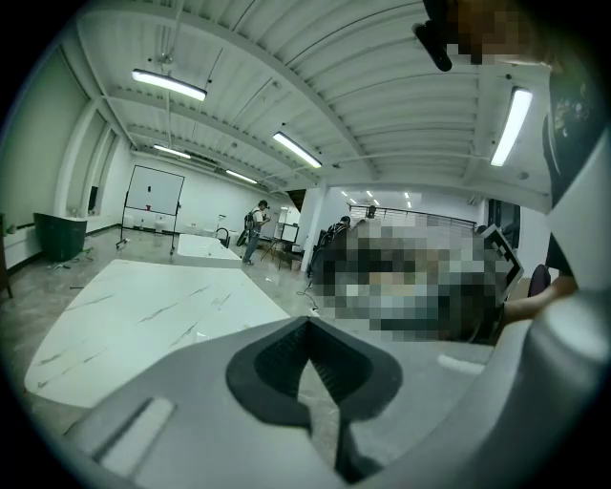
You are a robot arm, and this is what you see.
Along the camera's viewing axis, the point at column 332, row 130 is 208 cm out.
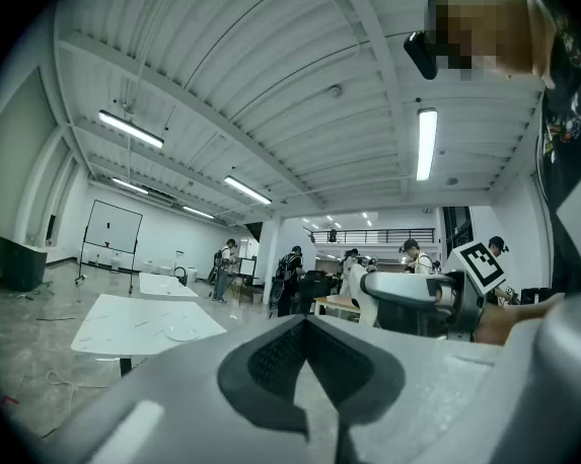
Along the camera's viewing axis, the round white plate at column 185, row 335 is 57 cm out.
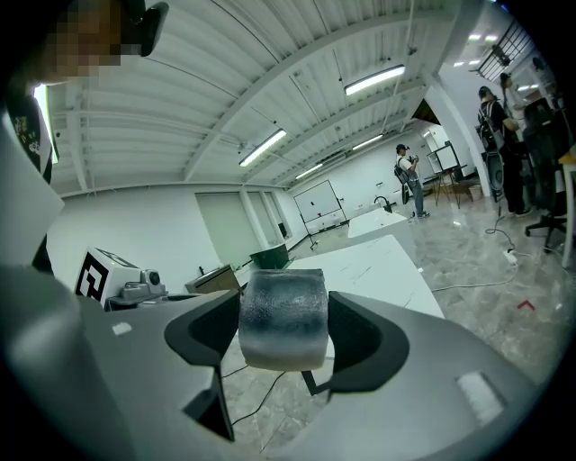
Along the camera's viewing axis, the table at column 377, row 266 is 49 cm out.
